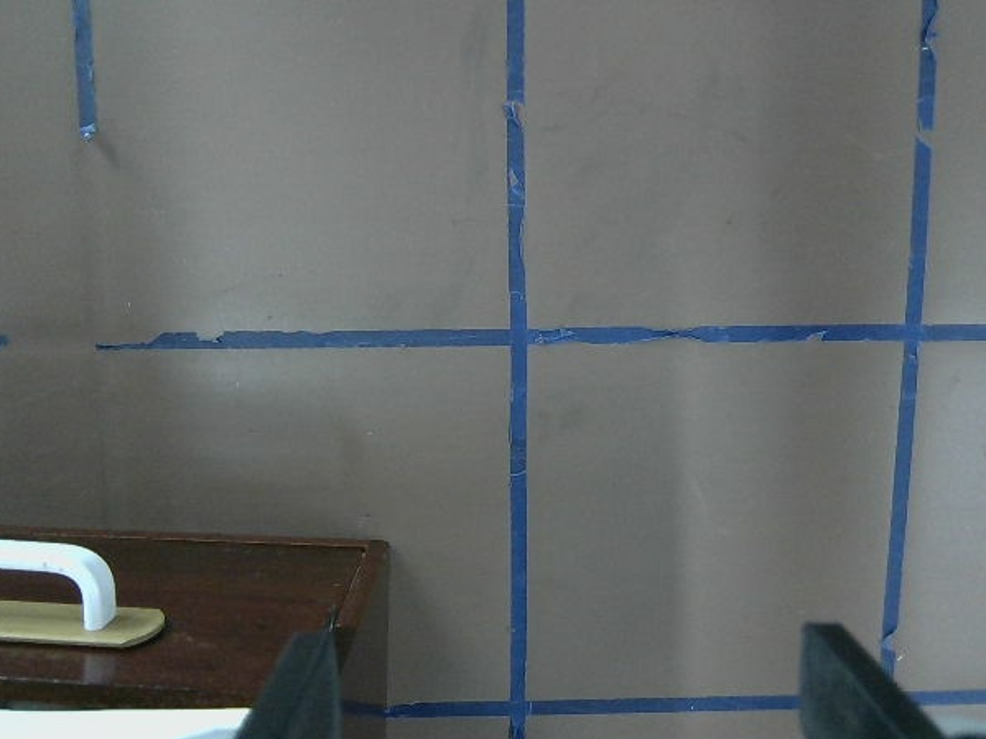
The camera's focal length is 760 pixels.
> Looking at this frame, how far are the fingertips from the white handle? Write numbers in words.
Twenty-four centimetres
